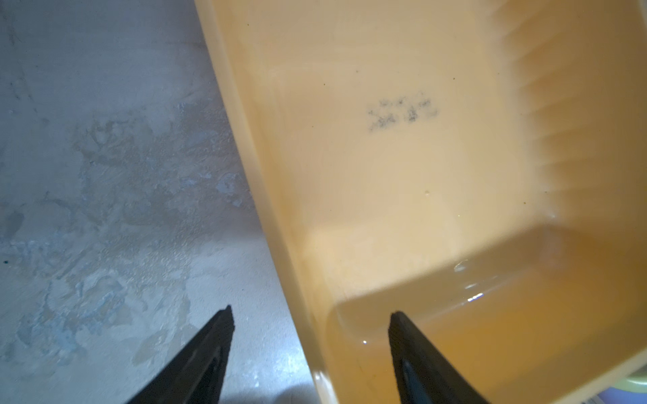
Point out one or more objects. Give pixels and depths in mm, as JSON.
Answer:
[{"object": "box", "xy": [384, 175], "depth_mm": 178}]

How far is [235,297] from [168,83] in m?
0.153

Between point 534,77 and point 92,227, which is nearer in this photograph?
point 92,227

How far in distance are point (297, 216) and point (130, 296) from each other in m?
0.125

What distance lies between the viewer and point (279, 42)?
0.174 m

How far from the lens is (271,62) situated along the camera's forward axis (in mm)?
173

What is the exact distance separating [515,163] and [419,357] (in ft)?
0.649

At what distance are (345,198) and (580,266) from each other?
20.5 cm

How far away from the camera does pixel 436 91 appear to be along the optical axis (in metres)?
0.186

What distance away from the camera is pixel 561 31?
17.4 cm

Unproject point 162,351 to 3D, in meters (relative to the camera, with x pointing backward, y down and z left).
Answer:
(-0.156, 0.100, 0.105)

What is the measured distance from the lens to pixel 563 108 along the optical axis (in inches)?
7.15

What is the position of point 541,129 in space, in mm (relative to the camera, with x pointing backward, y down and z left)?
(-193, -54, -195)

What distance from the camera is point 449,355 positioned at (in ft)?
0.529

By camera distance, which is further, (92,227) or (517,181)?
(517,181)

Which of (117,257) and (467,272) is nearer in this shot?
(117,257)

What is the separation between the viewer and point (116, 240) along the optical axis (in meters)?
0.155

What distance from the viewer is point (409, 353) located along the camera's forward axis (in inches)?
3.01
